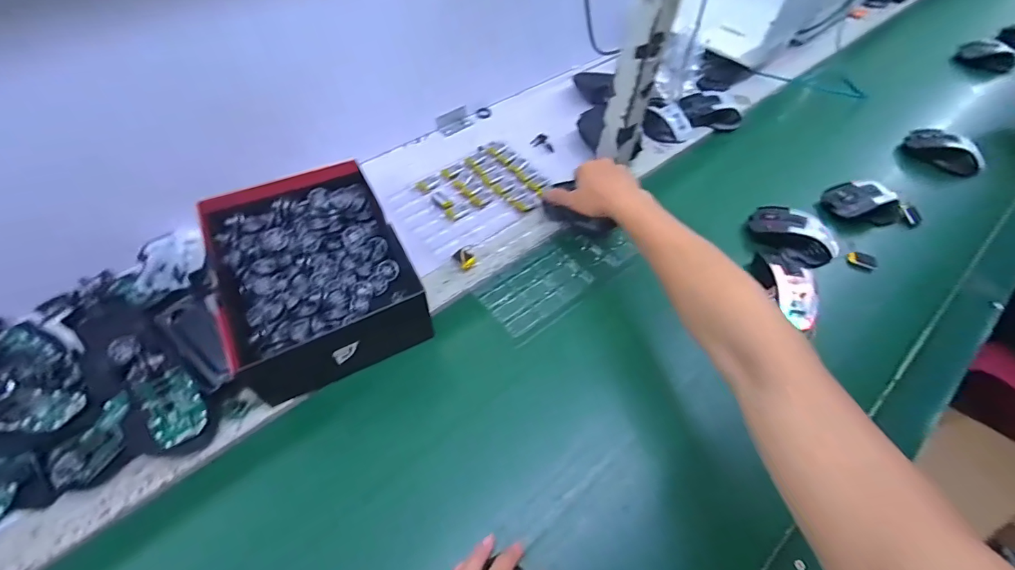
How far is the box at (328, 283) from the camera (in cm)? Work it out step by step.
Edge pixels: (281, 178), (337, 381)
True span ≈ 24.1 cm
Span in the image = √((337 - 281)² + (381 - 178)²) = 211 px
Focal length ≈ 440 px
Distance from the camera = focal length · true span / span in the image = 440 · 24.1 / 211 = 50.3 cm
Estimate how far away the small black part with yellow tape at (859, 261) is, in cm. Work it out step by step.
Edge pixels: (845, 256), (877, 266)
True span ≈ 4.5 cm
Span in the image = √((877 - 845)² + (266 - 256)²) = 34 px
Distance from the camera = focal length · true span / span in the image = 440 · 4.5 / 34 = 58.2 cm
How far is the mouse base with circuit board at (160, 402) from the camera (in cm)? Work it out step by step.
Edge pixels: (134, 334), (166, 455)
True span ≈ 12.4 cm
Span in the image = √((166 - 134)² + (455 - 334)²) = 125 px
Distance from the camera = focal length · true span / span in the image = 440 · 12.4 / 125 = 43.6 cm
